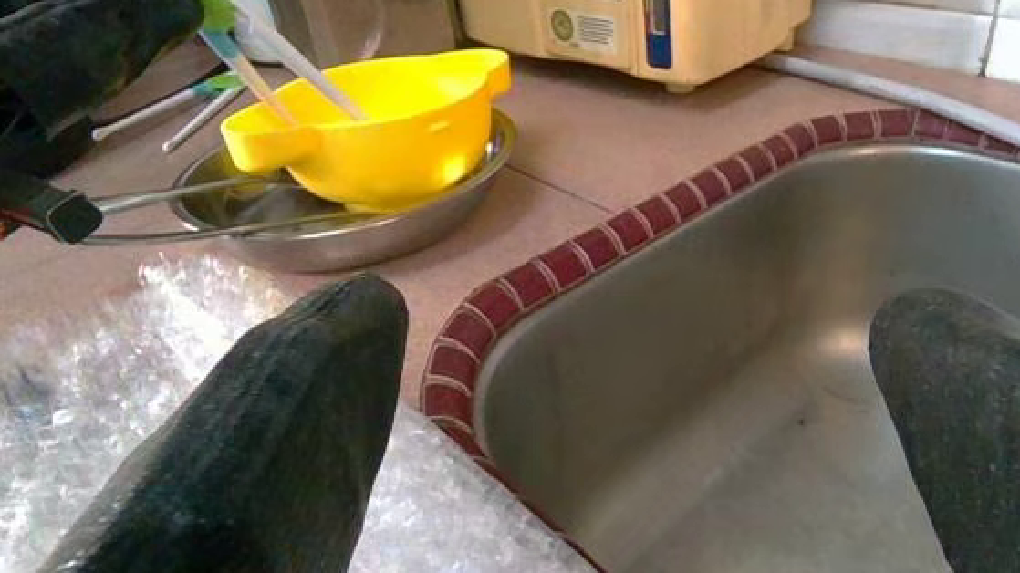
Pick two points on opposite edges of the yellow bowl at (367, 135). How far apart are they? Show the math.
True size ≈ 11.2 cm
Edge pixels: (231, 151), (490, 122)
Apparent size = √((490 − 231)² + (151 − 122)²) = 261 px
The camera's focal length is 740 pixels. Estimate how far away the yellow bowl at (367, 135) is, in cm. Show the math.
Depth = focal length × true size ÷ apparent size = 740 × 11.2 ÷ 261 = 31.8 cm
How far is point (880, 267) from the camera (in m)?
0.428
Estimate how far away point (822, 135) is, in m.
0.407
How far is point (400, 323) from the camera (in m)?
0.100
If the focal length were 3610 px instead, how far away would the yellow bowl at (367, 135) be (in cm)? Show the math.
Depth = focal length × true size ÷ apparent size = 3610 × 11.2 ÷ 261 = 154.9 cm
